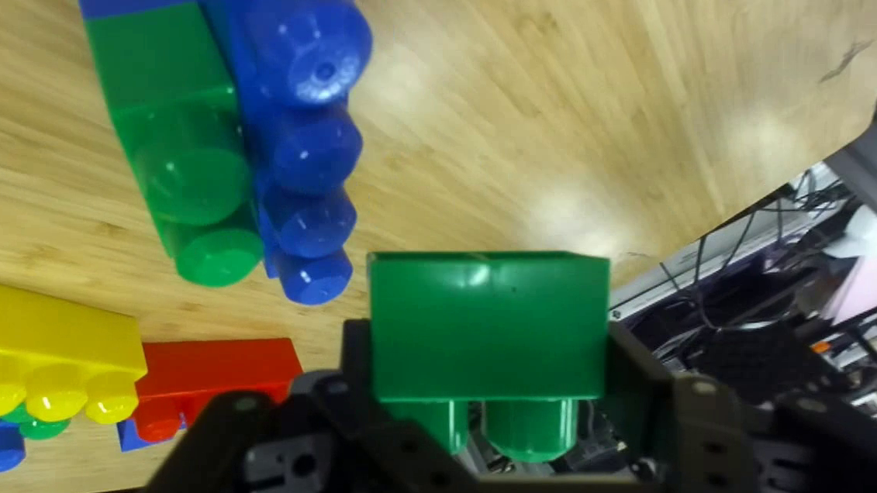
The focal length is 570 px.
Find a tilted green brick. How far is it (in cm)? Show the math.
Position in the image: (490, 329)
Opposite edges: (373, 356), (605, 356)
Apparent size = 605 − 373 = 232 px
Real size ≈ 6.0 cm
Depth = focal length × real size ÷ apparent size = 570 × 6.0 ÷ 232 = 14.7 cm
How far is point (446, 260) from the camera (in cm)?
14.3
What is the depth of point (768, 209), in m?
0.73
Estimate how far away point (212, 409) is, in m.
0.11
